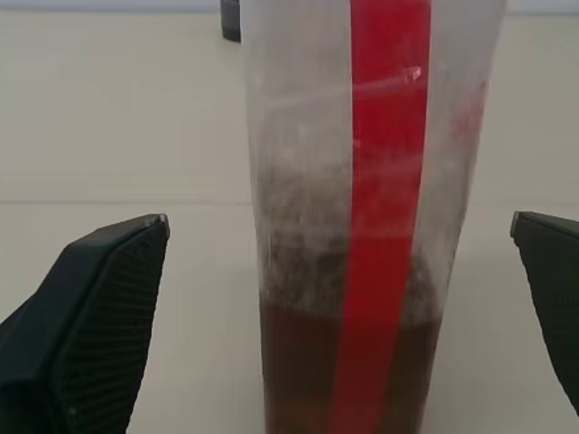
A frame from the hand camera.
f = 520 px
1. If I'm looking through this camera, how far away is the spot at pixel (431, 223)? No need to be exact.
4 in.
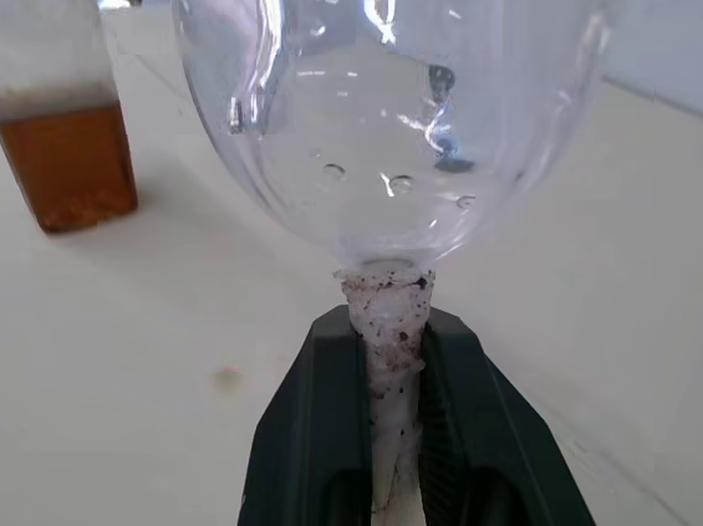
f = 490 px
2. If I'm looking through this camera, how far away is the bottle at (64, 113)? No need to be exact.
9 in.
